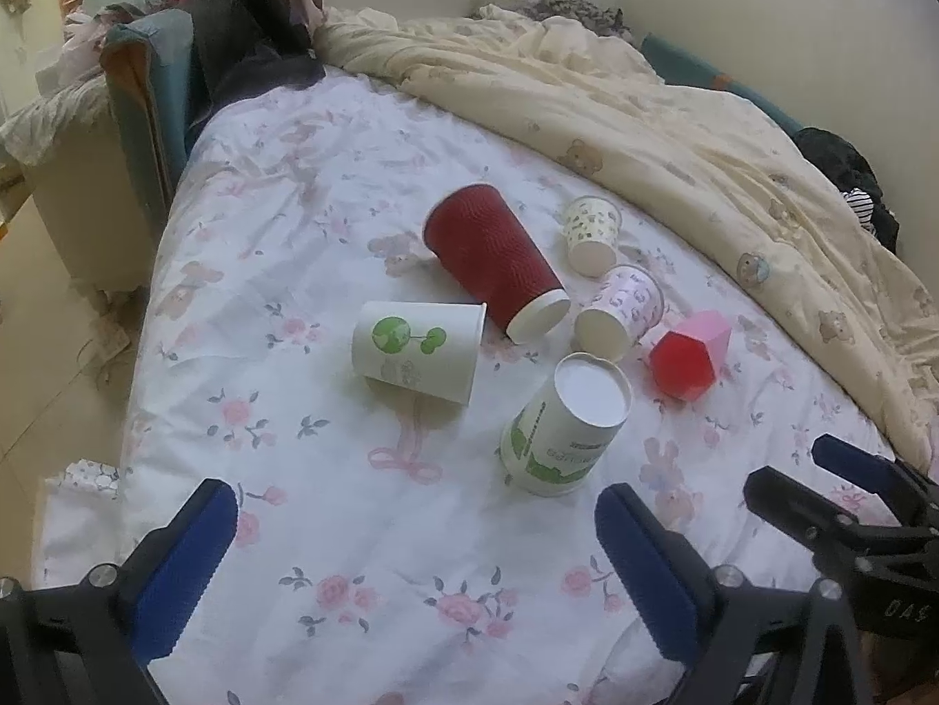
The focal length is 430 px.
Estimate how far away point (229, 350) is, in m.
0.289
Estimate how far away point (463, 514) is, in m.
0.254
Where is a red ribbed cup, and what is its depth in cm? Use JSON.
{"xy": [471, 230], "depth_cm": 33.6}
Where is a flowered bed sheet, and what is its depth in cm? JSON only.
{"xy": [421, 619], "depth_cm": 20.4}
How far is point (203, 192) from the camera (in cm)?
40.4
